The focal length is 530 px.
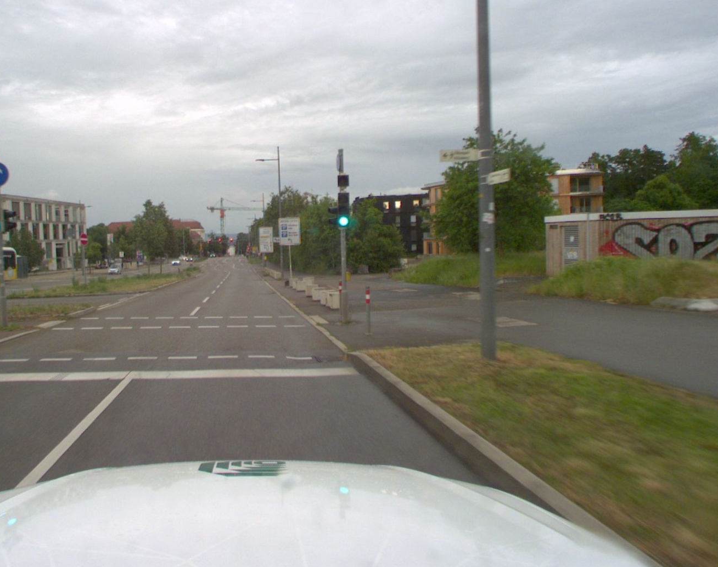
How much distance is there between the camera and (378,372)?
7061mm

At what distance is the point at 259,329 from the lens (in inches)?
475

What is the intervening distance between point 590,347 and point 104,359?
24.7 feet

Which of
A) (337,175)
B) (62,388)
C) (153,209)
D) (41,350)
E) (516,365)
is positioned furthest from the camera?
(153,209)

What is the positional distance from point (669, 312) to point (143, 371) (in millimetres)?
11260

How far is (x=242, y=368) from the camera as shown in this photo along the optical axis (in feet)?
24.8

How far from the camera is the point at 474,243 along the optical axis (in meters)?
34.8

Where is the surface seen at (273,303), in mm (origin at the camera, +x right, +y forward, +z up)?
(-3366, 20076, -743)

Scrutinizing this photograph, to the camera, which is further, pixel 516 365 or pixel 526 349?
pixel 526 349

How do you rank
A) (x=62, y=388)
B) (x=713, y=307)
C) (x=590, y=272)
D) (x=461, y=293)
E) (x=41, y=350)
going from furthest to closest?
1. (x=461, y=293)
2. (x=590, y=272)
3. (x=713, y=307)
4. (x=41, y=350)
5. (x=62, y=388)

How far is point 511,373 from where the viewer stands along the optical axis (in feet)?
23.0

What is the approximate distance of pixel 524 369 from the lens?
708 cm

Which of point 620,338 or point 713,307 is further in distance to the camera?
point 713,307

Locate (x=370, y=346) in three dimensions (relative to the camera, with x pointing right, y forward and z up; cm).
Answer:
(9, 945, -106)

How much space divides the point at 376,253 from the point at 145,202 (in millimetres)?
20151

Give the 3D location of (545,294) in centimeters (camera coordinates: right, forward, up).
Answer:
(568, 1907, -32)

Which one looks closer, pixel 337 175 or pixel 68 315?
pixel 337 175

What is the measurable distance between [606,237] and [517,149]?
8.85 m

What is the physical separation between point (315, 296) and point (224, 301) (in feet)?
11.8

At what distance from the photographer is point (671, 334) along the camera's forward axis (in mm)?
10321

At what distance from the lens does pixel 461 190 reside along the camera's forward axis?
1043 inches

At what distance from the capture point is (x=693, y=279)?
15.2 m

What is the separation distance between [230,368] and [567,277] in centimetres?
1448
